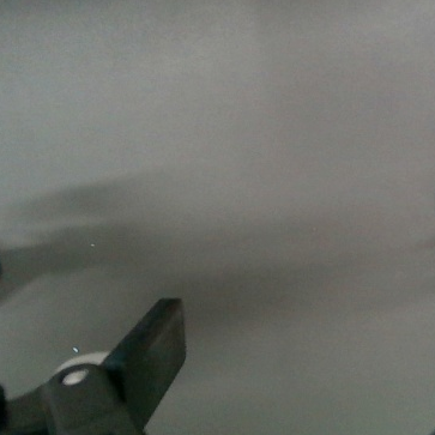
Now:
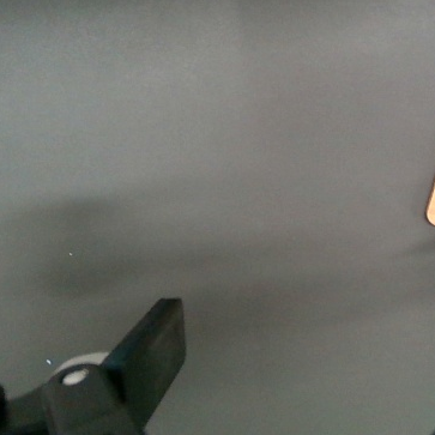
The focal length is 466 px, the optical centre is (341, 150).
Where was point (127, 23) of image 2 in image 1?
[141, 11]
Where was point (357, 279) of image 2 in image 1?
[379, 271]
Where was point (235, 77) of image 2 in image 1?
[251, 64]
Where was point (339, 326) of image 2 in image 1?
[361, 318]
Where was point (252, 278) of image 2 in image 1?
[272, 269]
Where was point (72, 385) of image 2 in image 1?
on the gripper
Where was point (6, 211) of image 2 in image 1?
[28, 202]
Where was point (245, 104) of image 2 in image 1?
[262, 93]
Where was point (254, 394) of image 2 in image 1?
[276, 385]
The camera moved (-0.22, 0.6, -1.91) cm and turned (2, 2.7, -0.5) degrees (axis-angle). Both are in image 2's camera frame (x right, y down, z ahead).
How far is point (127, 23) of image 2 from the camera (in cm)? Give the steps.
In image 1: (141, 11)
Lens distortion: small
Corrected for the turn = (141, 11) rotated by (-2, -2.7, 0.5) degrees = (118, 24)
Shift in x = 118 - 127 = -9 px, too small to triangulate
Depth: about 56.6 cm
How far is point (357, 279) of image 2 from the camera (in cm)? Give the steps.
In image 1: (379, 271)
Lens distortion: small
Corrected for the turn = (379, 271) rotated by (-2, -2.7, 0.5) degrees = (356, 288)
Shift in y = 288 - 279 = 9 px, too small to triangulate
Depth: about 60.6 cm
